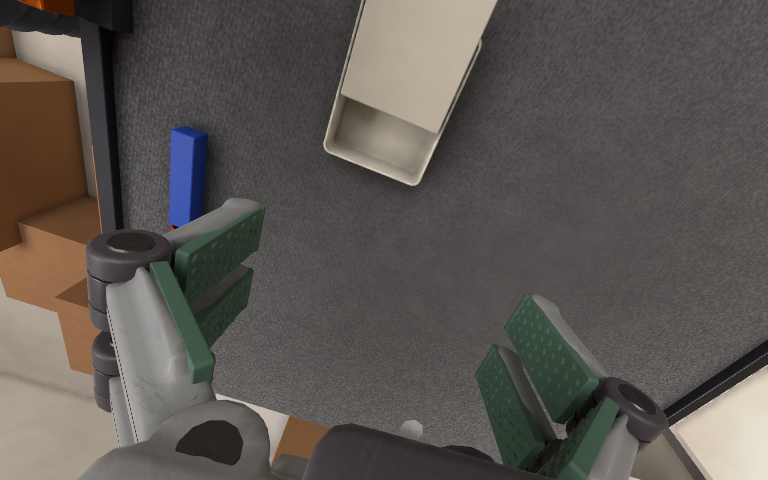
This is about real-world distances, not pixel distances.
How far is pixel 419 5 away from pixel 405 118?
0.312 ft

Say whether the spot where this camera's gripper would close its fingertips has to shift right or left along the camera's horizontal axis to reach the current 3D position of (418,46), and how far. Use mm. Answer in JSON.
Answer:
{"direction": "right", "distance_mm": 34}

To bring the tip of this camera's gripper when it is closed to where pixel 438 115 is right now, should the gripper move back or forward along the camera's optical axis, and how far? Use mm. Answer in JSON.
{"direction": "forward", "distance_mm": 180}

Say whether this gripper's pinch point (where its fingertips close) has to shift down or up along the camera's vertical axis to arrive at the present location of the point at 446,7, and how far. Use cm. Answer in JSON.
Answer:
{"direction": "up", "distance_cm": 23.3}

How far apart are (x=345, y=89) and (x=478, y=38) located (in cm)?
13.4

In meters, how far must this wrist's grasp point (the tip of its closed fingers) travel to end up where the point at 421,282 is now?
0.362

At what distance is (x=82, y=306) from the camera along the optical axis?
3.366 feet

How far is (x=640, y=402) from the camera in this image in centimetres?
8.2

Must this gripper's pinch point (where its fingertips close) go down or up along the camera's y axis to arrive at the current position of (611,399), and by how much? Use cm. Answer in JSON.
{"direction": "down", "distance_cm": 1.7}

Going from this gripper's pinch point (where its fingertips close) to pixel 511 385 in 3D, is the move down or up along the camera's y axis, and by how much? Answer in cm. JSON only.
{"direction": "down", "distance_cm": 3.1}

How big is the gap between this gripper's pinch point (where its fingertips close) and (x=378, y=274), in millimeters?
355

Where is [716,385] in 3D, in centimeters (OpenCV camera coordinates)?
(57.0, 24.9, 52.0)

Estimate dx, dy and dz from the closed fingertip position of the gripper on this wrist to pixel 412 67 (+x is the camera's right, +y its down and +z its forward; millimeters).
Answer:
(29, -194, 161)

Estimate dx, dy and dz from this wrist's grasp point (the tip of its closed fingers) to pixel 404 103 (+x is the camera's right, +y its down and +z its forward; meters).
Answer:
(0.022, -0.166, 0.177)

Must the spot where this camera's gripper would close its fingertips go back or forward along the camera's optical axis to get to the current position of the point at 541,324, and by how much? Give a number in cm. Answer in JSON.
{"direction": "back", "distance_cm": 2.0}

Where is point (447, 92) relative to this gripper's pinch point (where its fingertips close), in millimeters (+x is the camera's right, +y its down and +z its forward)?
(65, -173, 169)

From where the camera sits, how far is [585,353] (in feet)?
0.320

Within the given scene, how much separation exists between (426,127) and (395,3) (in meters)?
0.111

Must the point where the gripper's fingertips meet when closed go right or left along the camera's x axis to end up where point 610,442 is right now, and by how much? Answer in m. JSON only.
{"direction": "right", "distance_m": 0.052}

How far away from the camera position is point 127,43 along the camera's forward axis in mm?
359
